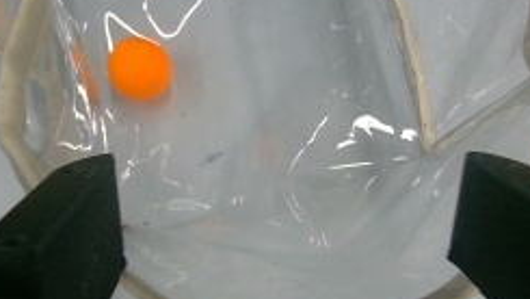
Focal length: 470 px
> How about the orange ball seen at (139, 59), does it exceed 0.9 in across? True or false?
True
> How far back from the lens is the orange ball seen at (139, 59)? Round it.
11 in
